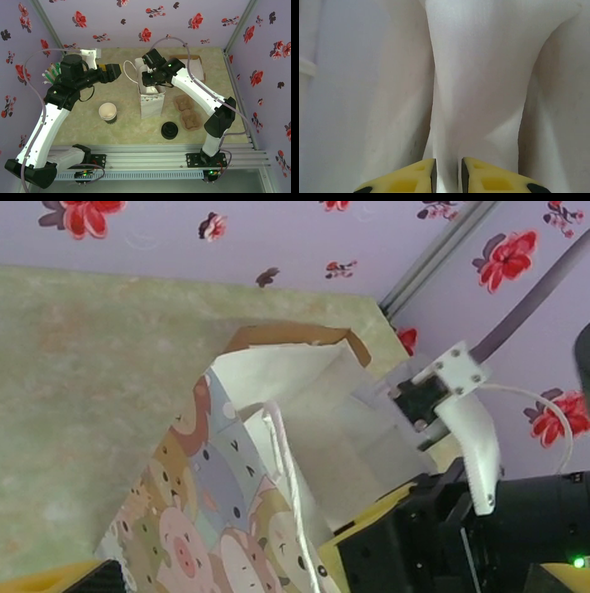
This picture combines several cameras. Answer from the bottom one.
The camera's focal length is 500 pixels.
Which side would I find the bag at 229,553 on relative to my fingers, left or right? -> left
Along the line the hand is pointing, how far ahead of the fingertips does the bag at 229,553 lie? -> approximately 12.6 cm
